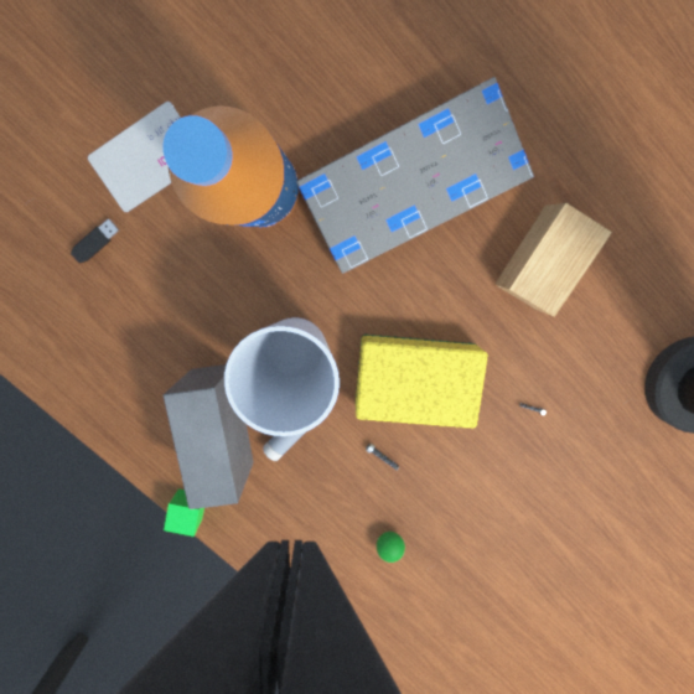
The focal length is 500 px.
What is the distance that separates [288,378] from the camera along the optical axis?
455 mm

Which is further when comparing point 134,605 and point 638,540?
point 134,605

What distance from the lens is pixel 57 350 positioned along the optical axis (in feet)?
1.506

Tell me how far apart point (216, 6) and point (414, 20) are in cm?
16.0

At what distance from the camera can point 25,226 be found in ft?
1.424

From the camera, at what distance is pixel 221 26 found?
1.316ft

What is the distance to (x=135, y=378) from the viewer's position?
0.466 meters

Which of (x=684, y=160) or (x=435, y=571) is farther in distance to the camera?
(x=435, y=571)

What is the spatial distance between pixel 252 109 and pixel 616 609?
612mm

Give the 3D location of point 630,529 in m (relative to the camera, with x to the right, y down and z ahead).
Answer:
(0.289, 0.187, 0.508)

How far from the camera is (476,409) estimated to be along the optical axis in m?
0.437

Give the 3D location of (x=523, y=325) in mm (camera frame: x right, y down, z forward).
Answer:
(163, -20, 459)

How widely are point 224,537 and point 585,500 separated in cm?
36.6

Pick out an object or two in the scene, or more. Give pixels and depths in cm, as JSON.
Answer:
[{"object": "cup", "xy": [283, 378], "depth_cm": 45.2}, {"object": "sponge", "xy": [419, 381], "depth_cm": 43.1}, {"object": "bottle", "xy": [245, 175], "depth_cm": 26.9}, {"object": "card", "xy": [136, 159], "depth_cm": 42.2}, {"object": "block", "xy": [553, 258], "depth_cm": 40.5}, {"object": "bolt", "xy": [381, 456], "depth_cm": 47.9}]

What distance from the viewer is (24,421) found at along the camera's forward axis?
1.356 metres

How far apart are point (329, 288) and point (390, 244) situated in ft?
0.240

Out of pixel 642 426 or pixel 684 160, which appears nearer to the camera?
pixel 684 160

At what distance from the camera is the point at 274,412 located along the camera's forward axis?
0.390 m
